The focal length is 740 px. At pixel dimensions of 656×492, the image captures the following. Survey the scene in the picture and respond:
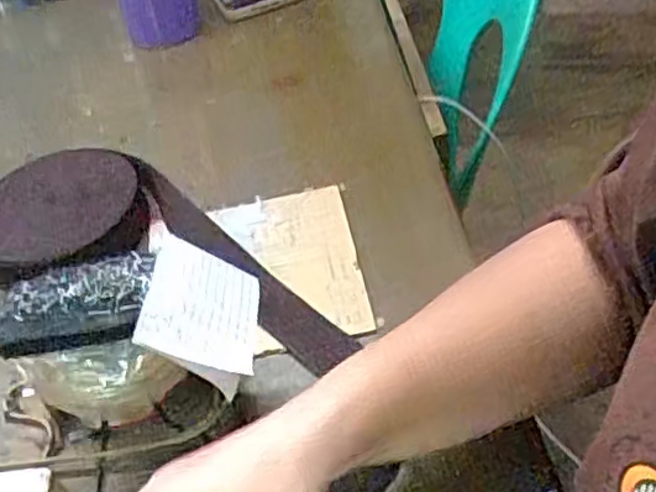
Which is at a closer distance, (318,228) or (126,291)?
(126,291)

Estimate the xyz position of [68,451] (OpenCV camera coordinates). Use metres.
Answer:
(-0.151, 0.120, 0.418)

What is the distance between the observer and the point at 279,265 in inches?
21.95

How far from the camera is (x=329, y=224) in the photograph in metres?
0.580

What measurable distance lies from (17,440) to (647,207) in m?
0.360

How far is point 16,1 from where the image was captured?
948mm

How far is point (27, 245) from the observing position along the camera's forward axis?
0.557 m

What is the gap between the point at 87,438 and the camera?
422 millimetres

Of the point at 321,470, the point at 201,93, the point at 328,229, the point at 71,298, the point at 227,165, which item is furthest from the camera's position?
the point at 227,165

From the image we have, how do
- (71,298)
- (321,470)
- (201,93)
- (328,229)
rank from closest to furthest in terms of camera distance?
(321,470) → (71,298) → (328,229) → (201,93)

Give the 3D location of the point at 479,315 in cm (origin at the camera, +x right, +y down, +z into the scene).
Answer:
(7.6, 3.6, 38.7)

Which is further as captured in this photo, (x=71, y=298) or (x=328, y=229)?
(x=328, y=229)

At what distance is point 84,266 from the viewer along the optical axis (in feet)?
1.257

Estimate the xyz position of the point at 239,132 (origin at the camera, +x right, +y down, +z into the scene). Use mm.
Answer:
(-137, -173, 1124)

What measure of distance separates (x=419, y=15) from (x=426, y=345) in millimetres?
891

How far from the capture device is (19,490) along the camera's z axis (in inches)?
15.01

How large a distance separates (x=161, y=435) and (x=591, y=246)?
0.252 meters

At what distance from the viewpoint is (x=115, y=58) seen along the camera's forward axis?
1.095m

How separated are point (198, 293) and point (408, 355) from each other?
0.368 feet

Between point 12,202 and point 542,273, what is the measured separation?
0.415 m

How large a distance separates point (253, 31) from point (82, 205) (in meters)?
0.442

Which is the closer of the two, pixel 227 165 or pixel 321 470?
pixel 321 470

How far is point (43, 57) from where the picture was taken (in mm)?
1056
